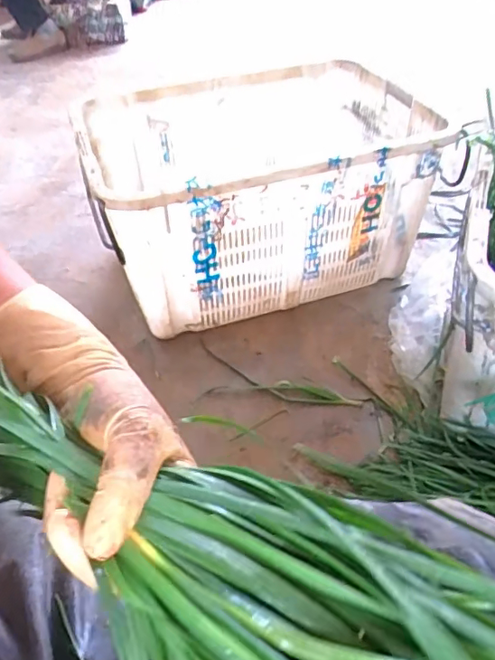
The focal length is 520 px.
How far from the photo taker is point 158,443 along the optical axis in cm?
25.6

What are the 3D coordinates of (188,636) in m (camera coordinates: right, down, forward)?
(-0.024, 0.126, 0.215)

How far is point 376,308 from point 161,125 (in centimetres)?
61.2

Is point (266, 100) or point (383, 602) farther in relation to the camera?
point (266, 100)

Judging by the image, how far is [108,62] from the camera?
1.893 m

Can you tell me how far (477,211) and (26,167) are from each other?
4.359 feet

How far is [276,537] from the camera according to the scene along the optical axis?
0.748ft

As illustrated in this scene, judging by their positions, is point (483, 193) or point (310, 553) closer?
point (310, 553)

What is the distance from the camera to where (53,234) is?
133.1cm

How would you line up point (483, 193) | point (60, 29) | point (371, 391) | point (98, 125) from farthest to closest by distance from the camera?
point (60, 29) → point (98, 125) → point (371, 391) → point (483, 193)

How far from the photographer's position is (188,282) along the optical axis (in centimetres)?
96.8

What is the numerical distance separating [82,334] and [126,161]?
3.252 ft

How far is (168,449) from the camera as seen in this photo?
0.264 metres

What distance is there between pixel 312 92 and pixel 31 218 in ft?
2.601

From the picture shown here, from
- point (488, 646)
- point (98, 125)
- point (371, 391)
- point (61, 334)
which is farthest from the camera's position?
point (98, 125)

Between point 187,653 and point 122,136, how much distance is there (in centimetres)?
112.2

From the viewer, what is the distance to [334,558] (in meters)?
0.224

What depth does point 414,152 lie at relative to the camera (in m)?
0.897

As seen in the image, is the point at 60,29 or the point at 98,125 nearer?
the point at 98,125

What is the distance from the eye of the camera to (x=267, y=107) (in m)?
1.175

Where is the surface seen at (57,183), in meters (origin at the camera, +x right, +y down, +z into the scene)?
(-0.538, -0.413, 1.479)

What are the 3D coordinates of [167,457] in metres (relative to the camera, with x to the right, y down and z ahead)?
(-0.040, 0.064, 0.262)

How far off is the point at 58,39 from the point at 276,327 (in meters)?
1.471
